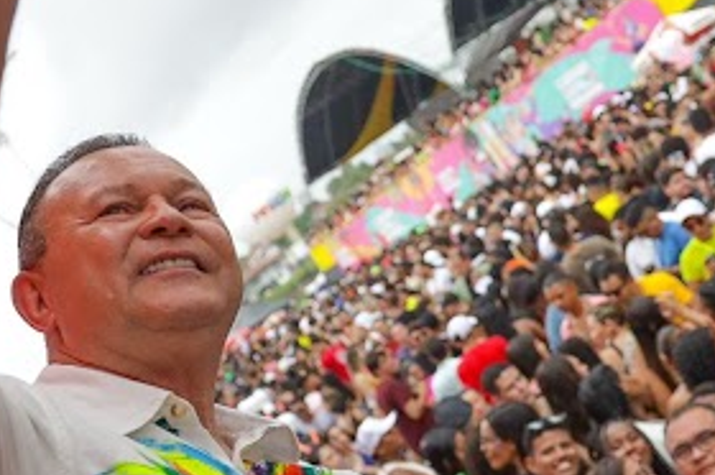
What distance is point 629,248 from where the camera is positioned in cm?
807

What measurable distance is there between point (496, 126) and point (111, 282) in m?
23.6

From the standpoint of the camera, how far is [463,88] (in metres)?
33.8

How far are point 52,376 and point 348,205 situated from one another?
3402 cm

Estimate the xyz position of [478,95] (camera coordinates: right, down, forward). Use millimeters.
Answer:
(2844, -3316, 29606)

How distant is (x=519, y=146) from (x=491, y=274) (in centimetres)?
1177

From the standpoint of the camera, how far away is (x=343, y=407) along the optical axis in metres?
12.6

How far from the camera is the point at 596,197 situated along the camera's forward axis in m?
12.6

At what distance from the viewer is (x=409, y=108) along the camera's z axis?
43.6m

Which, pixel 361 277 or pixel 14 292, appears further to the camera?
pixel 361 277

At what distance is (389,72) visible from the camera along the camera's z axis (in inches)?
1648

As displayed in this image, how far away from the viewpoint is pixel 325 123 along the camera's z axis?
44915 mm

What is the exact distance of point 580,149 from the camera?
17695mm

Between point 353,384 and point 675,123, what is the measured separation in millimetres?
4583

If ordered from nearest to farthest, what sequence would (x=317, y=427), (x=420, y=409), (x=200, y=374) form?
(x=200, y=374)
(x=420, y=409)
(x=317, y=427)

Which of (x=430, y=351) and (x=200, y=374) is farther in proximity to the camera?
(x=430, y=351)

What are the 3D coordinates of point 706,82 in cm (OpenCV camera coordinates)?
(422, -187, 1511)

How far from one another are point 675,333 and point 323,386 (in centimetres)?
888

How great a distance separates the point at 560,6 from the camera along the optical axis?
3157 centimetres

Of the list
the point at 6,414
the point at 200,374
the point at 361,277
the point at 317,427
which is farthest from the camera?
the point at 361,277

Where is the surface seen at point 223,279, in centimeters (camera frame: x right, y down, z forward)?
(-15, 5, 146)

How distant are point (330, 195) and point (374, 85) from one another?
4264 mm
